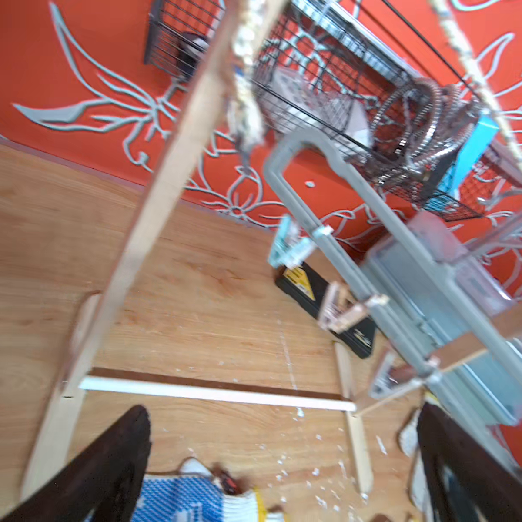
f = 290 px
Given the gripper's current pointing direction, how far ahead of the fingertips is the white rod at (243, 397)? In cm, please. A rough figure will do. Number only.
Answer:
23
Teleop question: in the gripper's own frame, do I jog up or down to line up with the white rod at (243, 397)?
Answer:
down
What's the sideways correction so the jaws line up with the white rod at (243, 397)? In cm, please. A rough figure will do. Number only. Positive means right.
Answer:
-5
